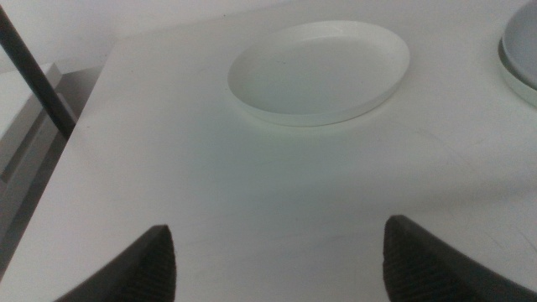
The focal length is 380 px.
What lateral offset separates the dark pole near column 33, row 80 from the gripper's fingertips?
238 mm to the left
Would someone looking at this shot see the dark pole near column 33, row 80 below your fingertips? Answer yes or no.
no
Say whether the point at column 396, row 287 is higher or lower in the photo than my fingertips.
lower
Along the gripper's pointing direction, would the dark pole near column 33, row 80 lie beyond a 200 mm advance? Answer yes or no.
yes
